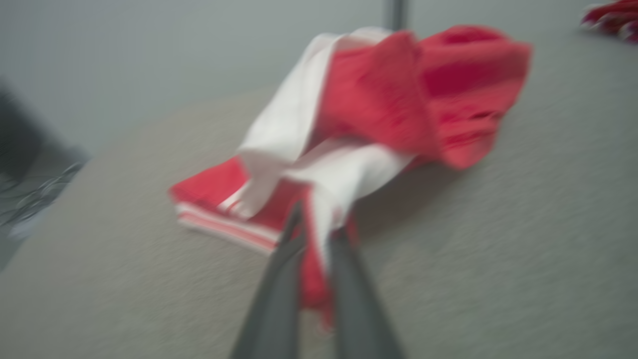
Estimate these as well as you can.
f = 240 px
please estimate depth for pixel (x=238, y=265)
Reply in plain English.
In this image, the depth of pixel (x=238, y=265) is roughly 16.4cm.
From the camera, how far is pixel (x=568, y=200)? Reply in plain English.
Pixel (x=568, y=200) appears at a camera distance of 15.2cm.
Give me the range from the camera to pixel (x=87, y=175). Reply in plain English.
Looking through the camera, pixel (x=87, y=175) is about 29.8cm away.
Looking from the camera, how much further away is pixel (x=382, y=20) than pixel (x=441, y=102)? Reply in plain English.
Pixel (x=382, y=20) is more remote from the camera than pixel (x=441, y=102) by 46.1cm.
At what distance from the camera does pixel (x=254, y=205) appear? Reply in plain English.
The distance between the lens and pixel (x=254, y=205) is 14.9cm.
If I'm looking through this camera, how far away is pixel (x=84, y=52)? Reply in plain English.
The camera sees pixel (x=84, y=52) at a depth of 54.7cm.
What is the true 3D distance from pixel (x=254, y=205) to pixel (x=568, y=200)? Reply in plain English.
A straight line from pixel (x=254, y=205) to pixel (x=568, y=200) would be 20.2cm long.
